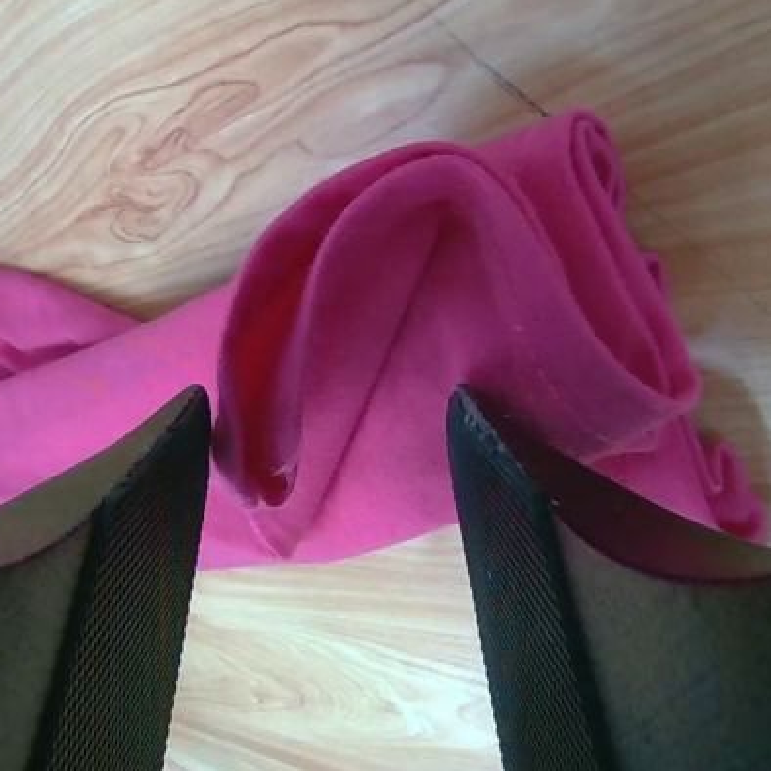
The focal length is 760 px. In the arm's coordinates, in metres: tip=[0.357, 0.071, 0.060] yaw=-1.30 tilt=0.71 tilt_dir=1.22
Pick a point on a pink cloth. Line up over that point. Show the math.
Pink cloth: at (437, 267)
Where the gripper would land: (330, 405)
Error right in the image ≈ 0.016 m
Error up in the image ≈ 0.030 m
Image right, in the arm's axes = (cos(yaw), sin(yaw)) = (cos(-1.30), sin(-1.30)) = (0.267, -0.964)
Image up, in the arm's axes = (-sin(yaw), cos(yaw)) = (0.964, 0.267)
Move = error right × image right + error up × image up = 0.016 × (0.267, -0.964) + 0.030 × (0.964, 0.267) = (0.033, -0.007) m
Target = tip + move = (0.357, 0.071) + (0.033, -0.007) = (0.390, 0.064) m
Length of the move = √(0.033² + (-0.007)²) = 0.034 m
Lined up before the move (within 0.02 m)? 0.034 ≥ 0.02, so no
